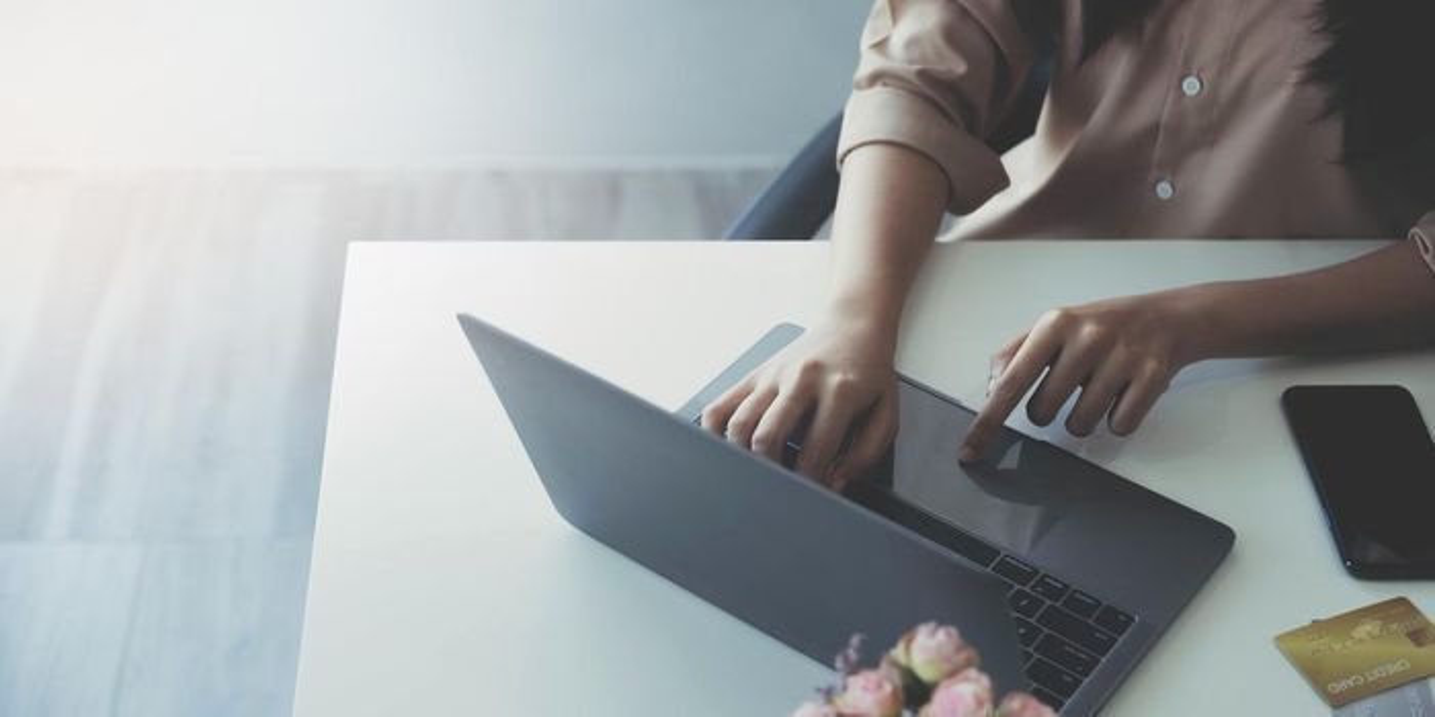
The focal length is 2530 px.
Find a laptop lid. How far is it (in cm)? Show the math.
Location: (734, 517)
Opposite edges: (460, 320), (1026, 681)
Span in the image = √((1026 − 460)² + (681 − 320)²) = 671 px
Actual span ≈ 29.0 cm
Distance = focal length × actual span ÷ span in the image = 2530 × 29.0 ÷ 671 = 109.3 cm
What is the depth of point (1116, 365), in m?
1.276
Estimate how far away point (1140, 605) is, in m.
1.182
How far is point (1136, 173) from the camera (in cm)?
147.2
